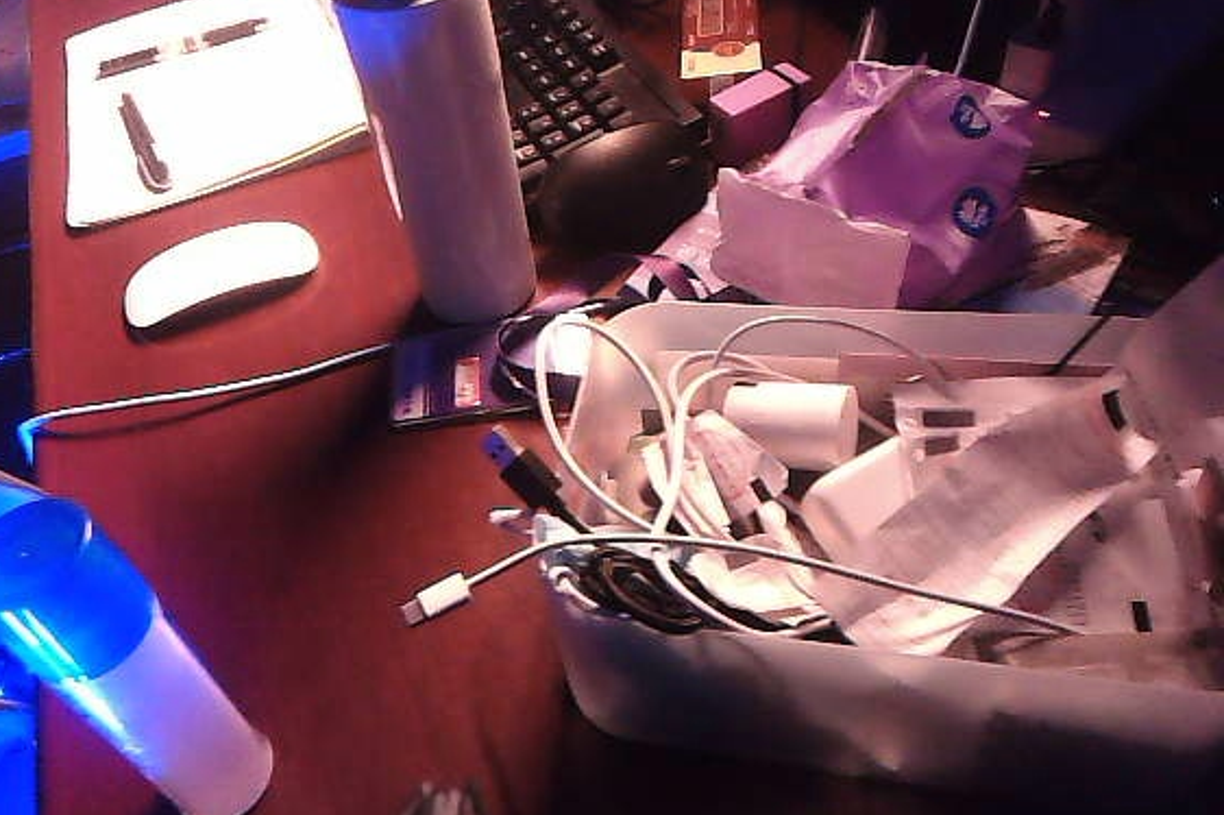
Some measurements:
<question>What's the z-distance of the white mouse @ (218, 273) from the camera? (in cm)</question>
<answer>Estimated at 58 cm.</answer>
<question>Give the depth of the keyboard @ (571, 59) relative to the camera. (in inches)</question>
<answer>About 25 in.</answer>
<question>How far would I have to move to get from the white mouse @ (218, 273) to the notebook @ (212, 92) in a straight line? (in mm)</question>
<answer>Around 230 mm.</answer>
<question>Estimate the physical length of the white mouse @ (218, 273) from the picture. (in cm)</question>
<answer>Probably 12 cm.</answer>
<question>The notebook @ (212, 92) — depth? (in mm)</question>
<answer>Close to 739 mm.</answer>
